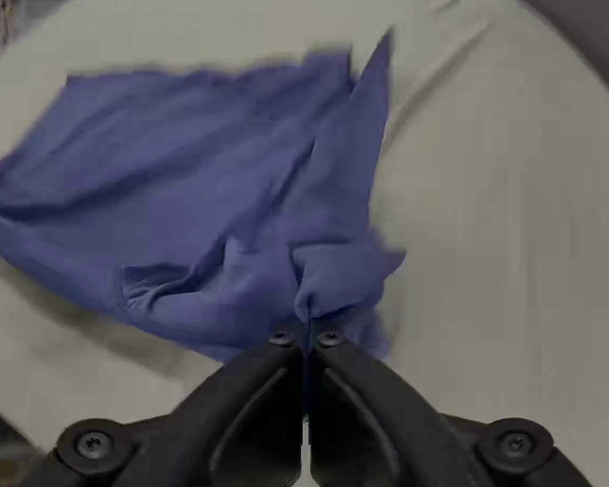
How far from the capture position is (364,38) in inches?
16.75

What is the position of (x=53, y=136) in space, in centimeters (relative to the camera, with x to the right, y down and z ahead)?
(-34.7, -12.9, 30.4)

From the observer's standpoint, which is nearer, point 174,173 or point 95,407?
point 95,407

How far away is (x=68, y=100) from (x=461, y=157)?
1.885ft

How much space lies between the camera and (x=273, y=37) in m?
0.427

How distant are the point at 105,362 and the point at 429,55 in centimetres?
58.0

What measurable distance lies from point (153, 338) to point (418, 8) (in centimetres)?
78.0

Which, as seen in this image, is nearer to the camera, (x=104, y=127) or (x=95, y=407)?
(x=95, y=407)

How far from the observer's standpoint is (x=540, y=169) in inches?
11.31

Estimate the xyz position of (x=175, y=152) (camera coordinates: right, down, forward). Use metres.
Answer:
(-0.119, -0.080, 0.252)

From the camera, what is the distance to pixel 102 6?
0.632m

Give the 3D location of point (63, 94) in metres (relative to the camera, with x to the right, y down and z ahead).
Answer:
(-0.417, -0.232, 0.364)

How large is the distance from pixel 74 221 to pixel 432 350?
338 millimetres

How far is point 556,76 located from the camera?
15.81 inches

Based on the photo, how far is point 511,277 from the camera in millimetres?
230

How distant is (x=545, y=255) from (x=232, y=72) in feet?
1.421

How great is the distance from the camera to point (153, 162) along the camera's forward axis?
0.270 metres

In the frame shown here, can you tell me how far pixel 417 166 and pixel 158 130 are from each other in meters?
0.268

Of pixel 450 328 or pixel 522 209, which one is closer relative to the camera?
pixel 450 328

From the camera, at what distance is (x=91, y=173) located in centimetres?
26.5

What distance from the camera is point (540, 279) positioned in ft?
0.745
